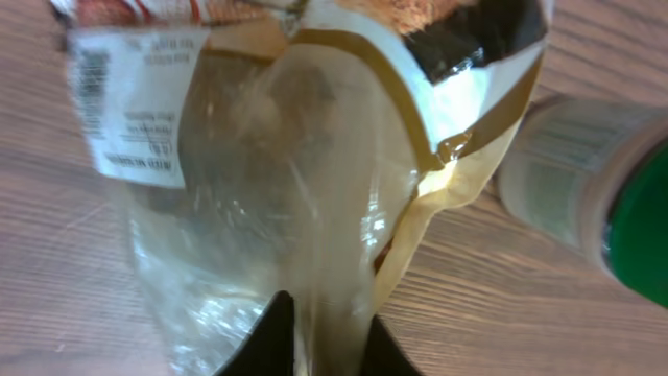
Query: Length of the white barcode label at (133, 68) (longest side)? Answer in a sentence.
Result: I'd guess 56mm.
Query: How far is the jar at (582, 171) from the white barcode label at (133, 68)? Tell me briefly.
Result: approx 173mm
